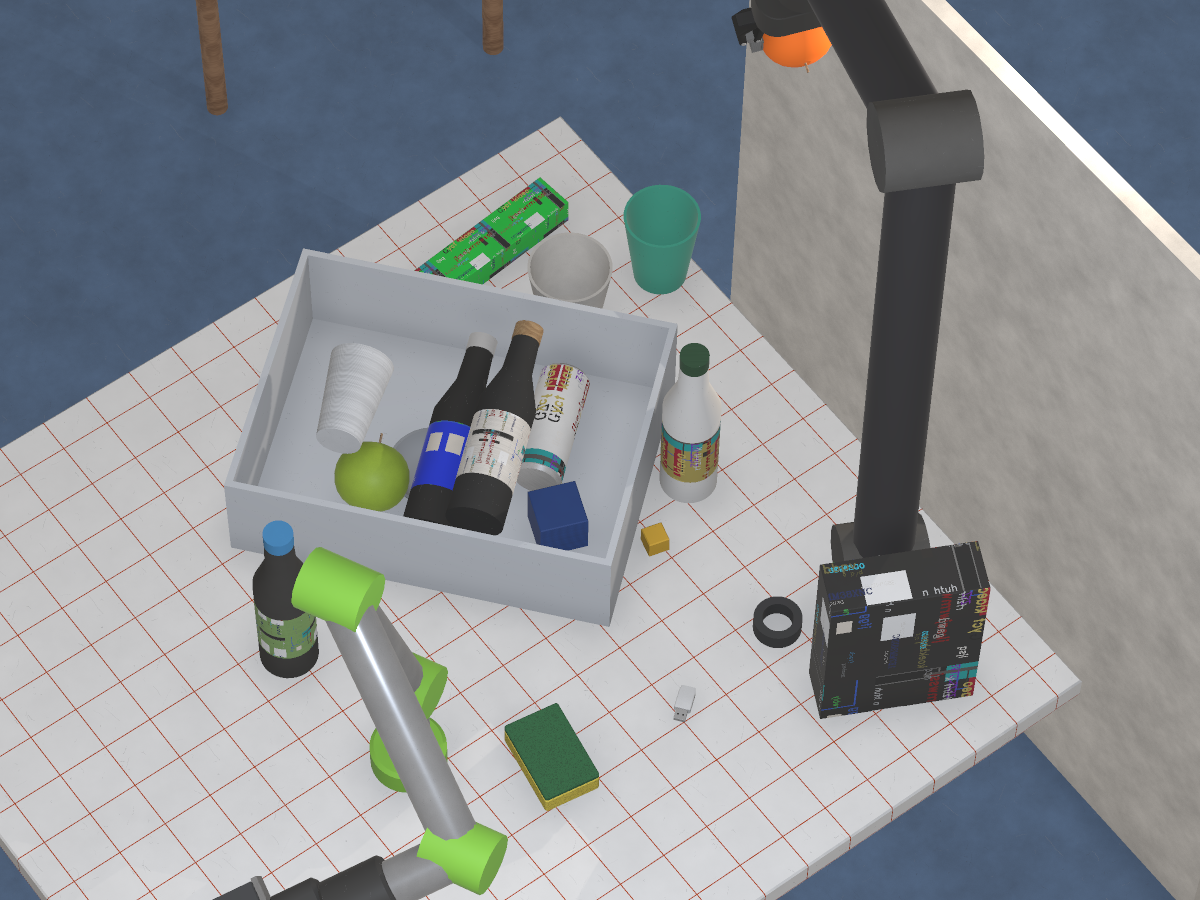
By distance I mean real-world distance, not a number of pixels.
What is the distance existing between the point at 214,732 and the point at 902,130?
41.18 inches

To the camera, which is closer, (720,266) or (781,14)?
(781,14)

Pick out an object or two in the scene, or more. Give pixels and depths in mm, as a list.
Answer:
- box (898, 629): 4342 mm
- block (655, 539): 4554 mm

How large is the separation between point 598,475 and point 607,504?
0.120 ft

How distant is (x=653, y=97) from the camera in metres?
5.930

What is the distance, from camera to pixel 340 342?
185.22 inches

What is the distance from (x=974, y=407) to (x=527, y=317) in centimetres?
65.9

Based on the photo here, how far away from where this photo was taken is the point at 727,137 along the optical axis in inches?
232.13

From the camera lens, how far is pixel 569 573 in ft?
14.612

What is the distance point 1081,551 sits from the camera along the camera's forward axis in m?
5.005

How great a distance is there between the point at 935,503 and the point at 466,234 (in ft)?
2.674

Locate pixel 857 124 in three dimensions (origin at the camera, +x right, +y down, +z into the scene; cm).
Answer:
(28.5, -36.0, 491.0)

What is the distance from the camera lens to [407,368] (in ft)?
15.380

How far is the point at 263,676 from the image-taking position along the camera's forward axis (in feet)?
14.726

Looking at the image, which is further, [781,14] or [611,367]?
[611,367]

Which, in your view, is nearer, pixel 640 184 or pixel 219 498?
pixel 219 498

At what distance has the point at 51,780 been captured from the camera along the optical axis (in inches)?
174.09

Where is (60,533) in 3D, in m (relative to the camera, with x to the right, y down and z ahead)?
(-0.556, 0.086, 4.577)
